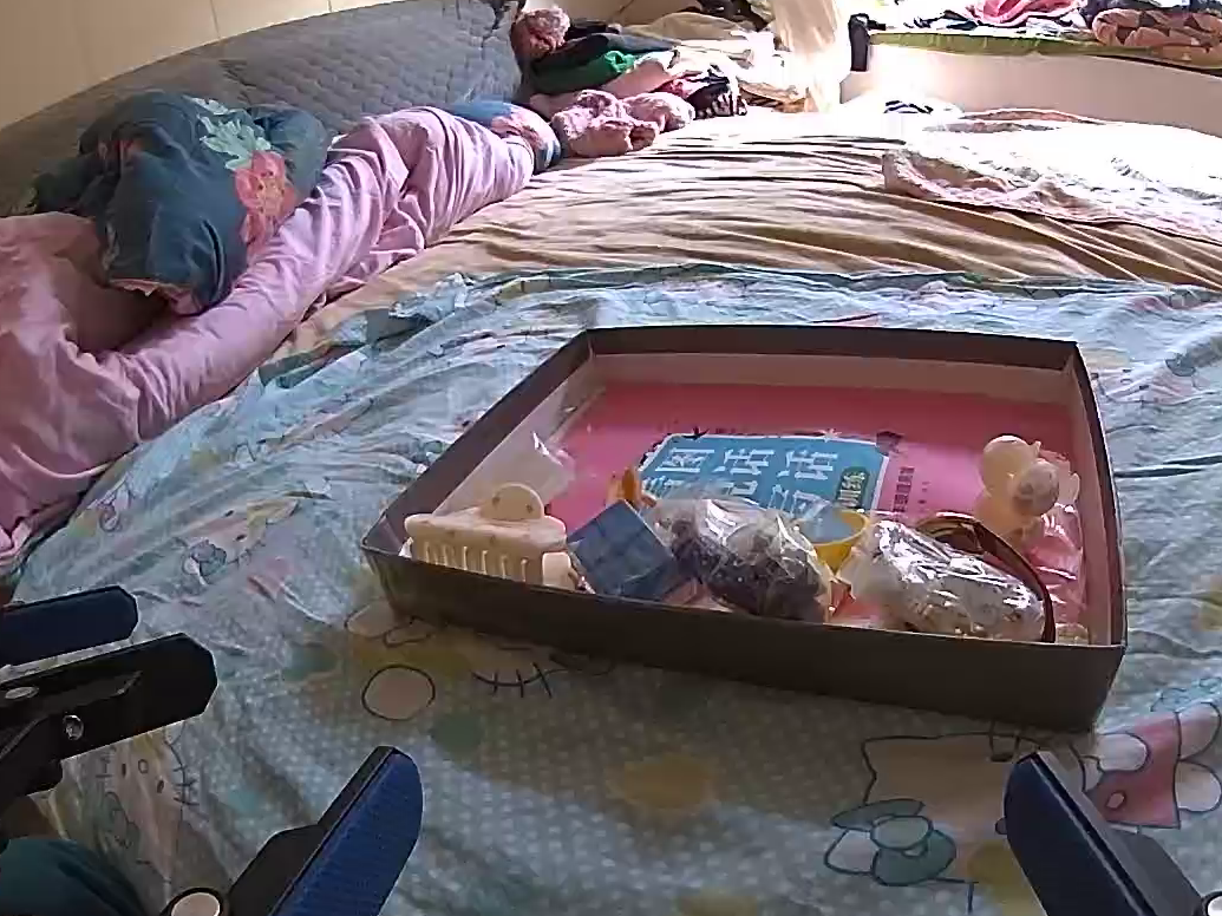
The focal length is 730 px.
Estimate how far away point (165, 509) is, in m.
0.448
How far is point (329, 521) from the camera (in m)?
0.379
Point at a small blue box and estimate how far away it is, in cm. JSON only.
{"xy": [616, 551], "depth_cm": 26.7}
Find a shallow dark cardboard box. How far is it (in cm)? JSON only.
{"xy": [991, 679], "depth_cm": 21.4}
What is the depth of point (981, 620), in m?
0.224
